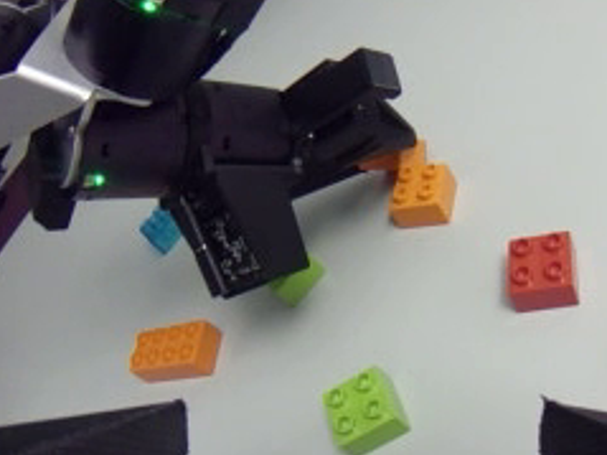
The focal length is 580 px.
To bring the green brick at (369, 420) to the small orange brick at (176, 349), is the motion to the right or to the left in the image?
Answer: left
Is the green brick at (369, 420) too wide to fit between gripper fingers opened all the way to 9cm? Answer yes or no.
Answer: no
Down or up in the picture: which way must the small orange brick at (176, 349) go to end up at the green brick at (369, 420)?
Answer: down
